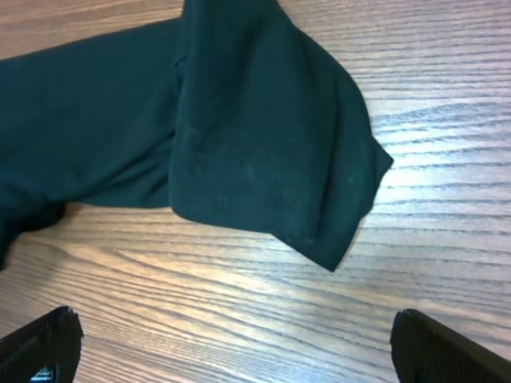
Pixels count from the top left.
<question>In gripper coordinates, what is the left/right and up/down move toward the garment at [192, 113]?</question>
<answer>2.9 centimeters to the left / 2.3 centimeters up</answer>
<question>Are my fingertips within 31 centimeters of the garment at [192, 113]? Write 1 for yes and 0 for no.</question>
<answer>1</answer>
